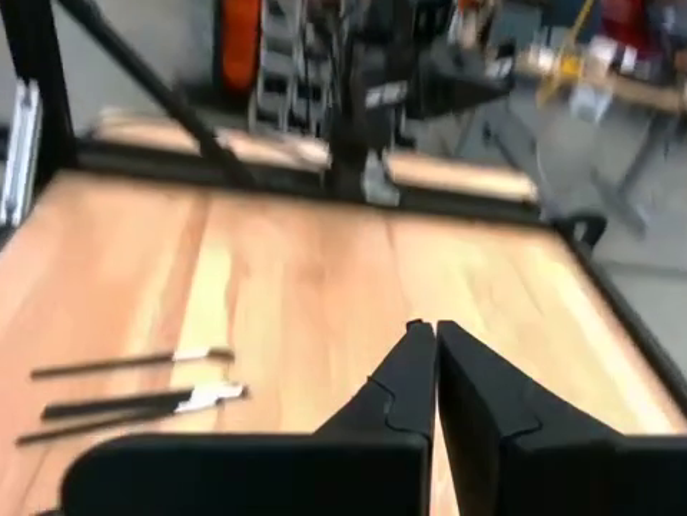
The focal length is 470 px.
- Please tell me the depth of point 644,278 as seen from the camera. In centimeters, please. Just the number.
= 226.9
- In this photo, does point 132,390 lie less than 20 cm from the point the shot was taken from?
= no
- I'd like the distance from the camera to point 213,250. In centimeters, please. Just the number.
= 54.7
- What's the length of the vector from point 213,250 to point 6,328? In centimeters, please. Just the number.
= 20.1
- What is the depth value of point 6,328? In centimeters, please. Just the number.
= 42.1
